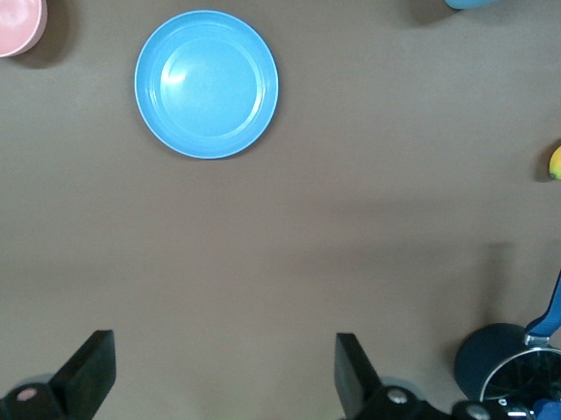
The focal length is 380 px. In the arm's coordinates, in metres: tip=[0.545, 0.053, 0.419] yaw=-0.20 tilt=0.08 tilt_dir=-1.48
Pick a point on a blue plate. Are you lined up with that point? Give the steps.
Blue plate: at (206, 84)
Spot straight below the gripper: (237, 193)
Offset right in the picture ~ -0.041 m
Offset up in the picture ~ 0.160 m
Picture right, in the arm's axes = (cos(yaw), sin(yaw)) = (cos(-0.20), sin(-0.20)) = (0.980, -0.199)
Picture up, in the arm's axes = (-sin(yaw), cos(yaw)) = (0.199, 0.980)
Move = offset right * picture right + offset up * picture up = -0.041 * (0.980, -0.199) + 0.160 * (0.199, 0.980) = (-0.008, 0.165) m
Target = tip + move = (0.545, 0.053) + (-0.008, 0.165) = (0.537, 0.218) m
Distance to move = sqrt((-0.008)**2 + 0.165**2) = 0.165 m
Lined up (within 0.02 m)? 0.165 >= 0.02, so no
